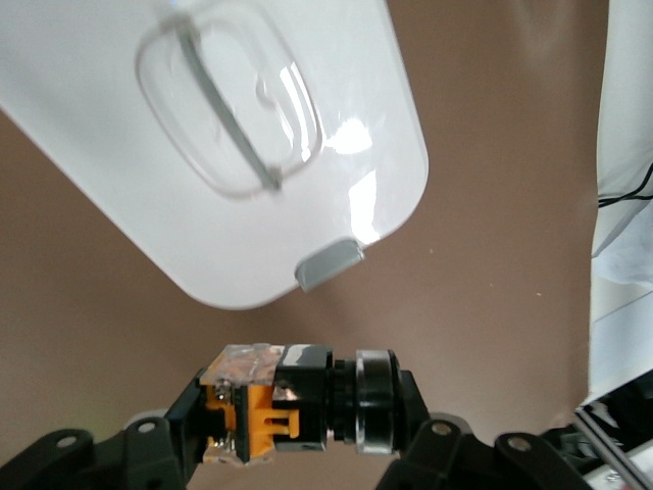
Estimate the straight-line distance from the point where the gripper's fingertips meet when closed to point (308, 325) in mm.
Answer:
448

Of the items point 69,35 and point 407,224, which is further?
point 407,224

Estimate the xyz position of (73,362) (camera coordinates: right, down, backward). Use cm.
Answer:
(-33.8, 15.0, -51.8)

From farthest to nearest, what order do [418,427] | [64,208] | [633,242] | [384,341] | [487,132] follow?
[633,242], [384,341], [487,132], [64,208], [418,427]

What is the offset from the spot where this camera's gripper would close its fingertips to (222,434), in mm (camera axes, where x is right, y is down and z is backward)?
(-24, -2, 37)

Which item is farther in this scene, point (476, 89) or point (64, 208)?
point (476, 89)

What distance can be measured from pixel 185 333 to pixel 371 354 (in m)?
0.46

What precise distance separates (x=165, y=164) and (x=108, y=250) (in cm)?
23.1

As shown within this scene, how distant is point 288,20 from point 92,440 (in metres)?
0.24

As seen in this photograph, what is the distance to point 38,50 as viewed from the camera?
0.22m

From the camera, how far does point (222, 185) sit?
11.51 inches

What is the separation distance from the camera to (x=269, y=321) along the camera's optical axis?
581mm

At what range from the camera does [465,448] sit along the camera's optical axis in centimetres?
10.8

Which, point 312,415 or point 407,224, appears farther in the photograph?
point 407,224

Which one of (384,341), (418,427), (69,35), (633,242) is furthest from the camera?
(633,242)

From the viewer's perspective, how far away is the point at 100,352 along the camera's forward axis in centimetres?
52.2

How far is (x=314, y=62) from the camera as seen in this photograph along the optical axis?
0.26 metres

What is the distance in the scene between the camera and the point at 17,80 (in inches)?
8.87

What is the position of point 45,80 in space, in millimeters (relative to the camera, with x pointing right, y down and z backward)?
(-166, -99, -229)

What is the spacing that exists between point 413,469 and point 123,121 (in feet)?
0.85

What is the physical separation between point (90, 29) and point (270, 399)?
227 mm

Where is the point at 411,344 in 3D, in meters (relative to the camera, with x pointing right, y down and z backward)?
(0.147, 0.171, -0.710)

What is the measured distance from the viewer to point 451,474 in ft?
0.31

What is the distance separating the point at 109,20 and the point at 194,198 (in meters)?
0.12

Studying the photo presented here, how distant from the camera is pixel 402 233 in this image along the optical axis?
22.24 inches

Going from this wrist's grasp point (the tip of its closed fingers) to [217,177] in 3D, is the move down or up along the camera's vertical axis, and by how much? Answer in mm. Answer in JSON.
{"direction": "up", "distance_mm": 115}

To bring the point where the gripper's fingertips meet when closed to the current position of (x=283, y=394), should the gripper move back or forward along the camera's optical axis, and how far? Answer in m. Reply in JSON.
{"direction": "back", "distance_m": 0.039}
